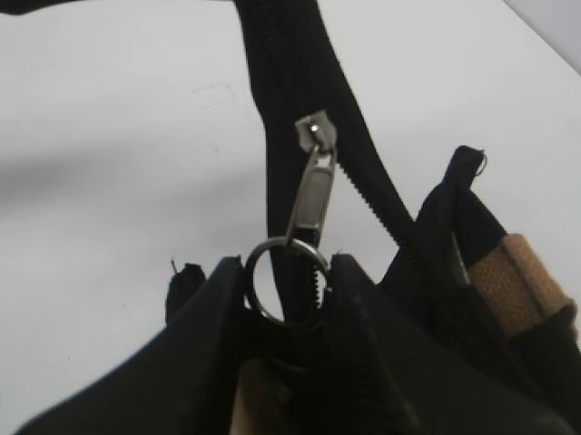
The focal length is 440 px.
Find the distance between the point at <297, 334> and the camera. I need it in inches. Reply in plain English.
About 4.7 inches.
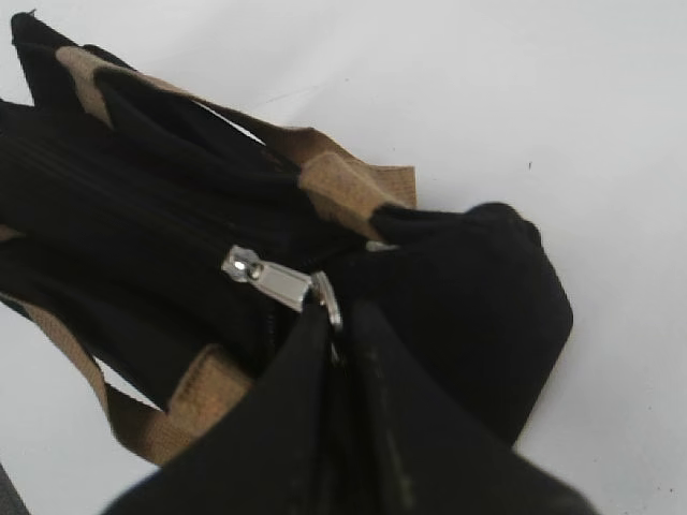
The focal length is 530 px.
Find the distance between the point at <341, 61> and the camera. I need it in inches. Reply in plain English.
About 14.8 inches.
